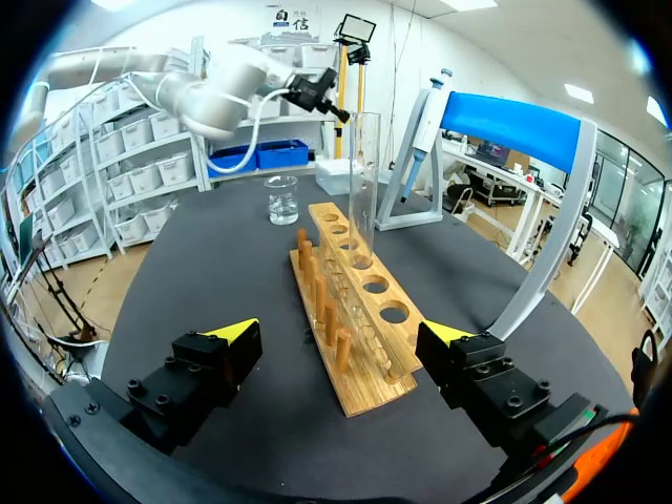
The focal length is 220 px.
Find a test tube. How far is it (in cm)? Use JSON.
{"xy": [364, 123], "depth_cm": 12.9}
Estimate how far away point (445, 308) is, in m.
0.254
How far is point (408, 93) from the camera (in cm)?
218.1
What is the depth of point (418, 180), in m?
2.809
